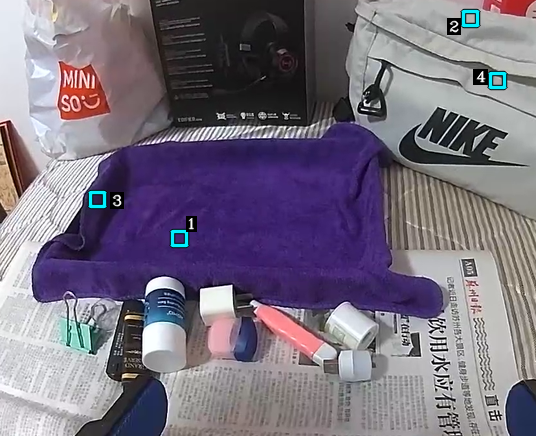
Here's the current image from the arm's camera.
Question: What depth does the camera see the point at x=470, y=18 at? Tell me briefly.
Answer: The scene depth at the point at x=470, y=18 is 36.1cm.

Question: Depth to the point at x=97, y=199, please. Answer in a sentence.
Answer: The camera sees the point at x=97, y=199 at a depth of 44.8cm.

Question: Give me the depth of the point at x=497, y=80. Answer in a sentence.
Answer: The estimated depth of the point at x=497, y=80 from the camera is 34.8cm.

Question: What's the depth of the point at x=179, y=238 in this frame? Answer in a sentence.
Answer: Relative to the camera, the point at x=179, y=238 sits at a depth of 41.2cm.

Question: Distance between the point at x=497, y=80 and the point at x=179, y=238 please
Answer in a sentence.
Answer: From the point at x=497, y=80 to the point at x=179, y=238 it is 37.1cm.

